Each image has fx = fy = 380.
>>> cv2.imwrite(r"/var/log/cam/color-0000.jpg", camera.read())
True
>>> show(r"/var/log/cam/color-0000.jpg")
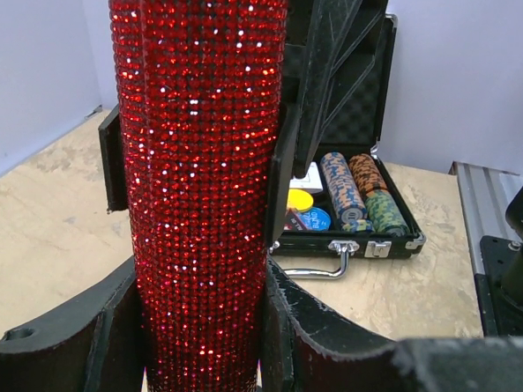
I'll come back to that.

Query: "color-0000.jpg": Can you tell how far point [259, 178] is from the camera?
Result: That's 9.3 cm.
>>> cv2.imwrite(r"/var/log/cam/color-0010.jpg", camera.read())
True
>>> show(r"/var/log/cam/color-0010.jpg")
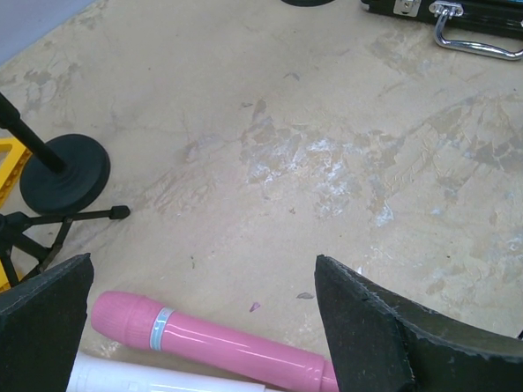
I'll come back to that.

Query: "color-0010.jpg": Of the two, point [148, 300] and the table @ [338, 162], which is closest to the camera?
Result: point [148, 300]
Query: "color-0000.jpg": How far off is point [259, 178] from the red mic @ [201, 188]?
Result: Around 1.5 cm, point to point.
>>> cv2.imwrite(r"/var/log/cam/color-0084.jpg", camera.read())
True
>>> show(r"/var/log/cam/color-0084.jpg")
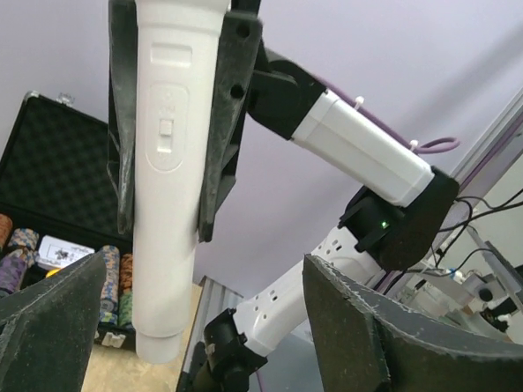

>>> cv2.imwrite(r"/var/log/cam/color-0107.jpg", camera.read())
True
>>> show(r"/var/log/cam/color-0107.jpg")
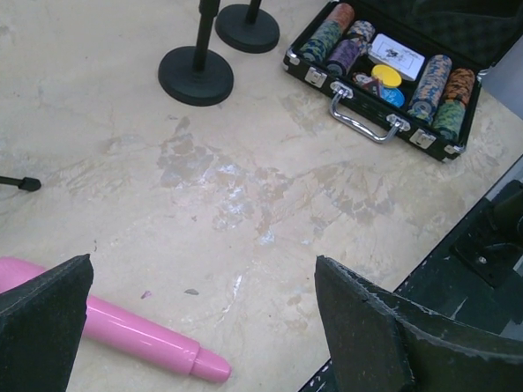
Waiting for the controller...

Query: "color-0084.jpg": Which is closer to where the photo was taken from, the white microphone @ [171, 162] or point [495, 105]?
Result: the white microphone @ [171, 162]
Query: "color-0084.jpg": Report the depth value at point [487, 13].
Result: 64.3 cm from the camera.
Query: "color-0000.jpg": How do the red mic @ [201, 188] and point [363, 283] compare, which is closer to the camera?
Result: The red mic @ [201, 188], by the look of it.
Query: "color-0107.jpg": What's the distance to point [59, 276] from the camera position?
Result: 11.1 cm or so.
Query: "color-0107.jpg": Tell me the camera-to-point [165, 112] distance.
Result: 50.3 cm or so.
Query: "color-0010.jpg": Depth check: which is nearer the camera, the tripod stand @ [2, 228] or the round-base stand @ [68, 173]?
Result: Closer: the tripod stand
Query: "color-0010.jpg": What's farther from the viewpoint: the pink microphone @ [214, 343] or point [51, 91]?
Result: Point [51, 91].
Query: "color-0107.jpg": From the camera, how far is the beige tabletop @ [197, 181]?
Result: 46.3 cm.
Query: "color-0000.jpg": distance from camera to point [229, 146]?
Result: That's 8.3 cm.
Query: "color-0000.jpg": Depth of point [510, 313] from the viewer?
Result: 42.7 cm.
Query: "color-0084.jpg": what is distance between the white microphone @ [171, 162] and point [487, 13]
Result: Estimated: 68.5 cm.
